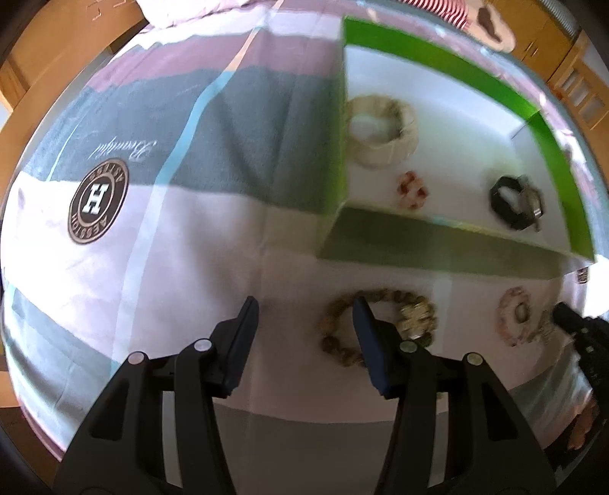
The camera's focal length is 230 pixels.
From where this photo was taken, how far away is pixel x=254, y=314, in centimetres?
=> 11.0
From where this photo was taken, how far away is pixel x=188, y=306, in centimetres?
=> 12.5
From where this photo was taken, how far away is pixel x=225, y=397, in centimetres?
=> 6.4
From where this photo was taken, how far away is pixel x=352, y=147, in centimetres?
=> 15.0
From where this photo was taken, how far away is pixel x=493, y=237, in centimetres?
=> 7.6
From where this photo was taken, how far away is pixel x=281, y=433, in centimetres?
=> 10.6
